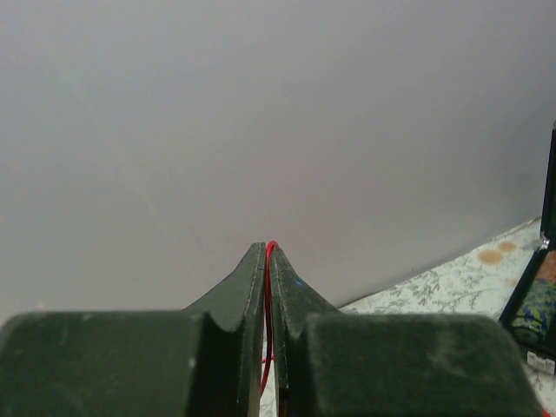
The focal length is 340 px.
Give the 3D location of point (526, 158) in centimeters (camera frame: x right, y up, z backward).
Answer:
(45.2, 9.4, -59.5)

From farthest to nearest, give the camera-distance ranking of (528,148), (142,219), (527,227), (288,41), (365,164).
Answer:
(527,227), (528,148), (365,164), (142,219), (288,41)

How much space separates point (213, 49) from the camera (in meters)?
0.410

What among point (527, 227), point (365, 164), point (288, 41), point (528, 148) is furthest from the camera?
point (527, 227)

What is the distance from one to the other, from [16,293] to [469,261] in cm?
76.1

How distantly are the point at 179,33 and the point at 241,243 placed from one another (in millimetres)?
303

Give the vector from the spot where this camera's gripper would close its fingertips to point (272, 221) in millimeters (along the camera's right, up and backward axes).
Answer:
(3, 2, -387)

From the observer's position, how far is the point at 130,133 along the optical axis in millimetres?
430

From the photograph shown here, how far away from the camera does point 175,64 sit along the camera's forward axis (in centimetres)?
40.8

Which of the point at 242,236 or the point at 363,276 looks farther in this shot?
the point at 363,276

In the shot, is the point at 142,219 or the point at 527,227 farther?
the point at 527,227

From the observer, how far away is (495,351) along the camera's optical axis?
3.1 centimetres

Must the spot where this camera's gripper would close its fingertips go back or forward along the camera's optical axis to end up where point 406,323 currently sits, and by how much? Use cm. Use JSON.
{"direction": "back", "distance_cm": 11.6}

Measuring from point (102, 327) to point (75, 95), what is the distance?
44.9cm

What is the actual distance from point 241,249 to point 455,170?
1.258 feet

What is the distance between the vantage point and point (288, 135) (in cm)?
47.9

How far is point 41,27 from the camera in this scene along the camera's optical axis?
0.363m

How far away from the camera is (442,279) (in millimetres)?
622

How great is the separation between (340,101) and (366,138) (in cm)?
7.2

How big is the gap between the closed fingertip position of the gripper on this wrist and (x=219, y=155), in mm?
340

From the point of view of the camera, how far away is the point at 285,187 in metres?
0.513

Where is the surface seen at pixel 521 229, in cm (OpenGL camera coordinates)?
(48.3, -3.5, -64.9)

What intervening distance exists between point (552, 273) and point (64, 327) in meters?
0.652

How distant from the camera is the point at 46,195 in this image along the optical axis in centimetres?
44.2

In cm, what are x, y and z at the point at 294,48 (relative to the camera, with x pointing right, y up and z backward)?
(2.9, 20.7, -43.0)

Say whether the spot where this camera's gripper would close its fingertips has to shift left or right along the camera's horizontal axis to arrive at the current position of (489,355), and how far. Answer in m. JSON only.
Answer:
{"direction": "right", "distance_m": 0.021}

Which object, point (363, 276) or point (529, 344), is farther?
point (363, 276)
